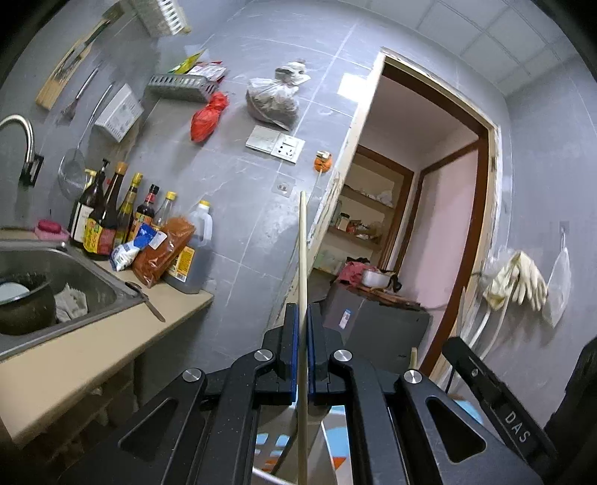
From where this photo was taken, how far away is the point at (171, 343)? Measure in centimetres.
Roughly 64.6cm.

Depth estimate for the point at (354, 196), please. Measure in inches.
It's about 82.2in away.

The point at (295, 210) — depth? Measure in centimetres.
I'd say 68.5cm.

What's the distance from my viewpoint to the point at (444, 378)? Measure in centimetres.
Its depth is about 73.2cm.

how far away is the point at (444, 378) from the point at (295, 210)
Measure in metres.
Somewhere around 0.929m.

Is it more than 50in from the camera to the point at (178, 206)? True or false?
false

